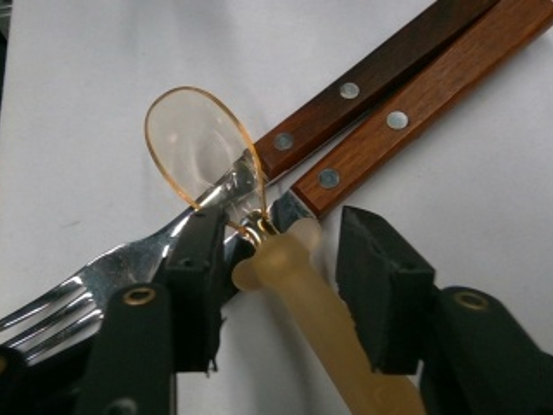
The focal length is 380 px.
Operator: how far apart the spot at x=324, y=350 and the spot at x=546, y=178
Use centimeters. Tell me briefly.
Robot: Measured in 3D, the distance from the spot at x=324, y=350 to the spot at x=546, y=178 is 8.8 centimeters.
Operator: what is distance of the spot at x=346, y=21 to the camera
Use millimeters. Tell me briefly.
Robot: The spot at x=346, y=21 has a depth from the camera of 139 millimeters.
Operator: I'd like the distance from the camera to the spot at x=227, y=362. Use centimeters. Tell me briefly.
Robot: The camera sees the spot at x=227, y=362 at a depth of 10.2 centimeters.
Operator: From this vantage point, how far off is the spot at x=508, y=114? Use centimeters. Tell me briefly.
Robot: Seen from the camera, the spot at x=508, y=114 lies at a depth of 12.5 centimeters.
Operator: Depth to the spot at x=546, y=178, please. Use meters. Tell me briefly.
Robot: Measured from the camera, the spot at x=546, y=178 is 0.117 meters away.
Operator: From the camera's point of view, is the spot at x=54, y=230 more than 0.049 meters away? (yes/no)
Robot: Yes.
